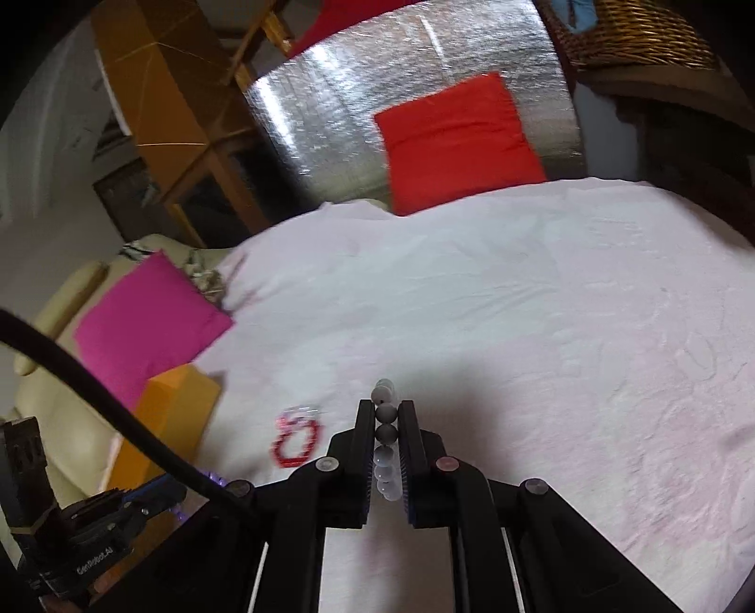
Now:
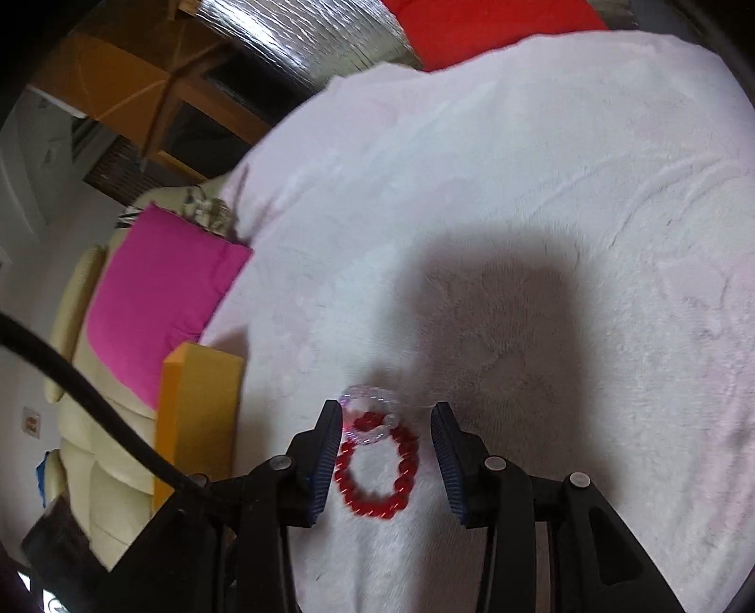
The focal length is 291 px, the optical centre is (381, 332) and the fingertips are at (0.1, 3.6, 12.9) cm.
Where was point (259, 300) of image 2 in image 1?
[233, 357]
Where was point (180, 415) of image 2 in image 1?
[167, 420]
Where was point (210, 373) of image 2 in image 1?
[196, 392]
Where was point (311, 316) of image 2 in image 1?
[274, 369]
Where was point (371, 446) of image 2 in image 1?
[294, 434]
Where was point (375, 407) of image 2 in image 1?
[303, 414]
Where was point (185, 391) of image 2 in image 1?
[176, 401]
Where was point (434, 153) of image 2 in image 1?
[367, 287]
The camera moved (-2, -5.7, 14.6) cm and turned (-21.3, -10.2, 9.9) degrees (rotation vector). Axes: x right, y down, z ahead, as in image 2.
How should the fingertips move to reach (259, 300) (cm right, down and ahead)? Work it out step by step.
Match in image 1: (233, 357)
Lens distortion: too large to triangulate
Depth by eye ~ 31.8 cm
Right of the camera ~ -14.3 cm
Down from the camera ~ -3.8 cm
Offset = (right, down, depth) - fingertips = (-14.3, -3.8, 31.8) - (0.1, 3.6, 12.9) = (-14.4, -7.4, 18.9) cm
Between the fingers? no
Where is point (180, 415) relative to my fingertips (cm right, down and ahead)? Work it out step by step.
Match in image 1: (167, 420)
Lens distortion: too large to triangulate
Depth by eye ~ 20.4 cm
Right of the camera ~ -17.7 cm
Down from the camera ~ 7.3 cm
Offset = (right, down, depth) - fingertips = (-17.7, 7.3, 20.4) - (0.1, 3.6, 12.9) = (-17.8, 3.7, 7.5) cm
Between the fingers? no
